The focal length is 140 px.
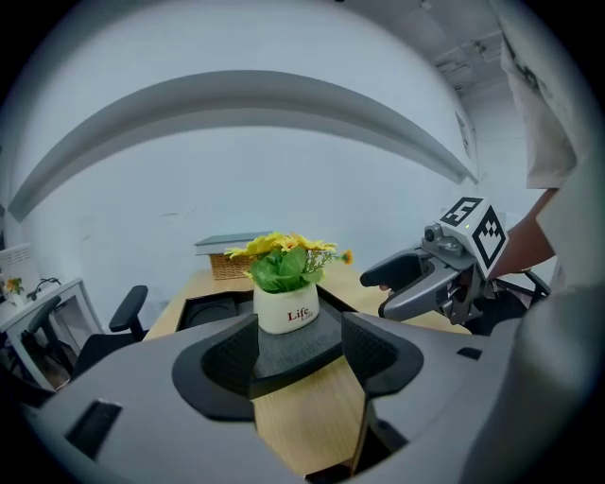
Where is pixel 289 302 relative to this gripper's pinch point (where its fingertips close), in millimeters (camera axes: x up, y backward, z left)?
(-41, -102, 31)

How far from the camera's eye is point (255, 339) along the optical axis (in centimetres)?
9.7

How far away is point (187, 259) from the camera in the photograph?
0.494 m

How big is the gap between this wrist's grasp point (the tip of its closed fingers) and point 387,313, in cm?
7.1

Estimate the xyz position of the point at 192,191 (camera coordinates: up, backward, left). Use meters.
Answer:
(0.204, -0.461, 0.444)

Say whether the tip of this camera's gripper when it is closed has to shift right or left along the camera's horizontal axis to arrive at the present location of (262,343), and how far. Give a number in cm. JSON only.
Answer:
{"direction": "left", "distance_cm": 7.6}

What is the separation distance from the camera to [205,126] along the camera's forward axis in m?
0.420

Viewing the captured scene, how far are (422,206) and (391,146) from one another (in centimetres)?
52.5

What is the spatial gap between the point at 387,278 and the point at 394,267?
0.022 metres

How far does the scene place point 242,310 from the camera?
27.2 cm

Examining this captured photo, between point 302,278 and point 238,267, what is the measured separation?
0.302 meters

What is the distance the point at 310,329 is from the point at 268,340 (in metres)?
0.075

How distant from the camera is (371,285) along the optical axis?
0.688 feet

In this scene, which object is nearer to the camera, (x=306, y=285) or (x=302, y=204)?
(x=306, y=285)

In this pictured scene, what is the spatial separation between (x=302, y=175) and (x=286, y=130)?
0.217 meters

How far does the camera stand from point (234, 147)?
1.579ft

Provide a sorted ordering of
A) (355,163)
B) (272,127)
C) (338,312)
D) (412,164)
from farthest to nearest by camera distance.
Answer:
(412,164)
(355,163)
(272,127)
(338,312)

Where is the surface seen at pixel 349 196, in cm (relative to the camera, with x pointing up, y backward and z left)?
(23.6, -68.1, -22.7)

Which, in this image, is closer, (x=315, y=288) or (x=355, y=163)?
(x=315, y=288)

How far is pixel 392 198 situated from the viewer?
30.99 inches

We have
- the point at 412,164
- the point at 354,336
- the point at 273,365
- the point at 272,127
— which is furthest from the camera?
the point at 412,164

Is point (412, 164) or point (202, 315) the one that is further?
point (412, 164)

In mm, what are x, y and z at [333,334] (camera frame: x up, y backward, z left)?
(-158, -218, -50)

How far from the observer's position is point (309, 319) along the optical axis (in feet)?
0.781

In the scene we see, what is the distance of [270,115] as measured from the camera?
0.494 meters

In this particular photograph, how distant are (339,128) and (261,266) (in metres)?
0.777

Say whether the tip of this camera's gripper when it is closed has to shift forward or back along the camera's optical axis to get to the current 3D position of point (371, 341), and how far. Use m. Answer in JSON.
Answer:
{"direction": "back", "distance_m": 0.037}
